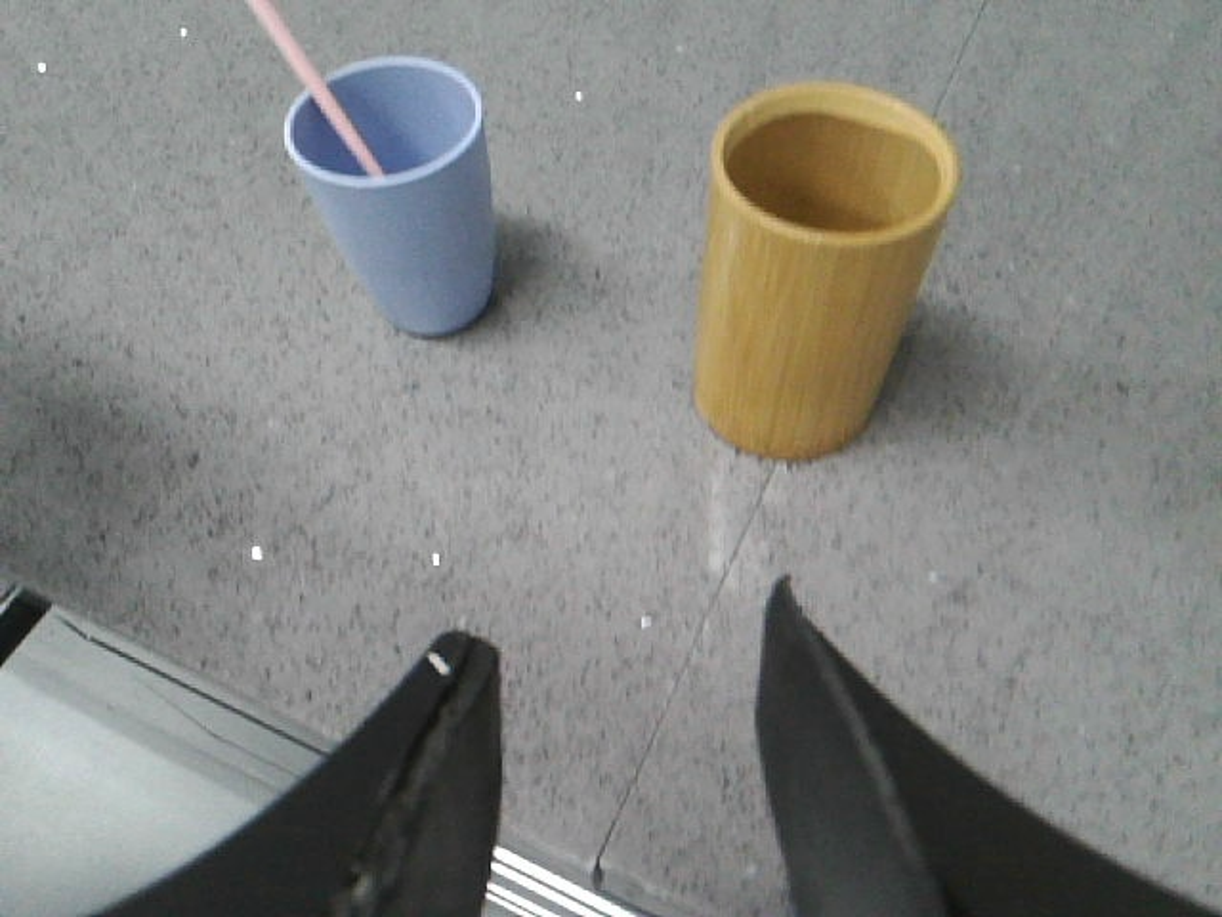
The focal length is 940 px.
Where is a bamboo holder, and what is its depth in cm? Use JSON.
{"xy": [833, 186], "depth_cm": 36.1}
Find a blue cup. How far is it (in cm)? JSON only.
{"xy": [413, 230], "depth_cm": 37.4}
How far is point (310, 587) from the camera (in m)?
0.374
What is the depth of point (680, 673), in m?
0.349
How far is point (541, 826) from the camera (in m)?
0.321
